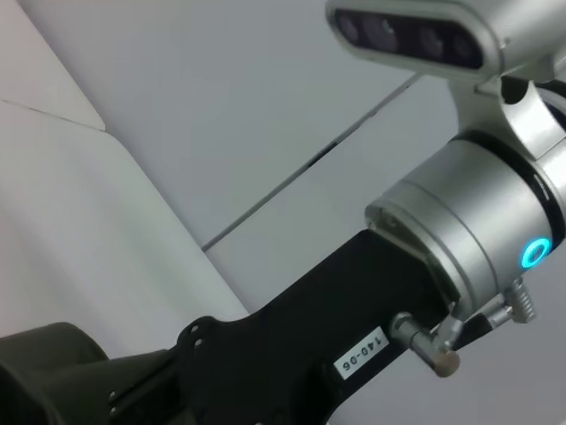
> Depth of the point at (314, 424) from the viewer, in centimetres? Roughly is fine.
about 26 centimetres
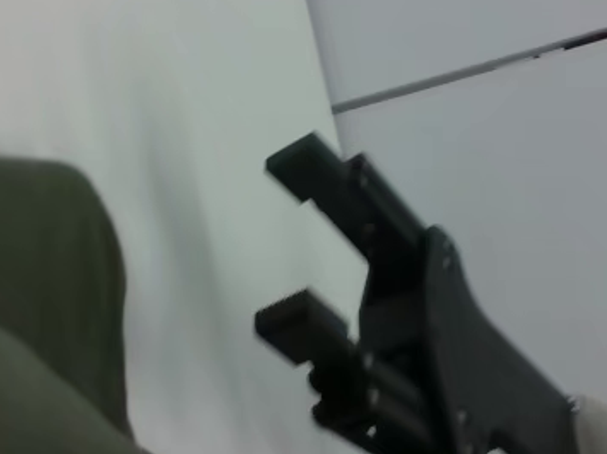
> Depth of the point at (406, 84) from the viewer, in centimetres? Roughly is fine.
about 70 centimetres
